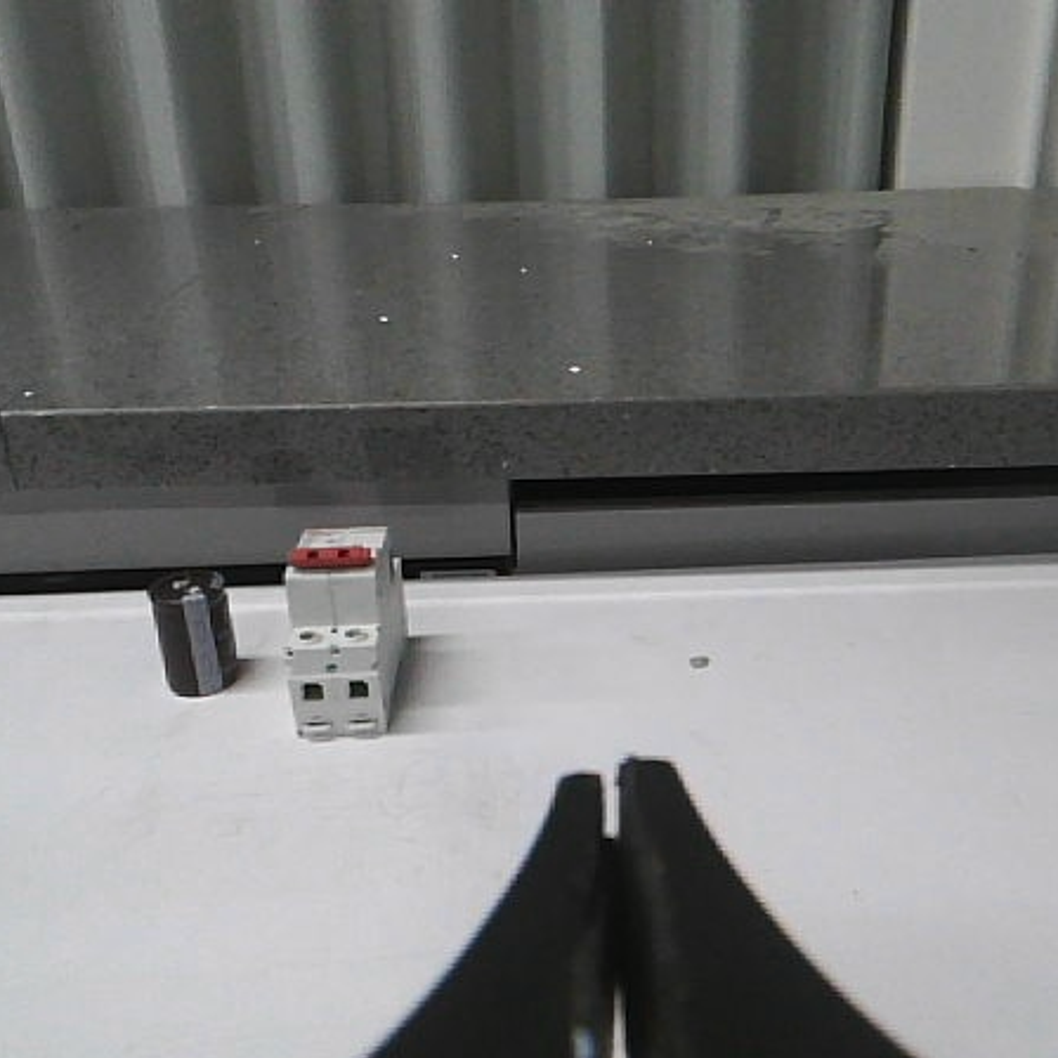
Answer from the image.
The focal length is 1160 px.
which is smaller irl, the dark cylinder or the breaker
=> The dark cylinder
Which way must the breaker move to be centred horizontally in the photo, right or left?
=> Right
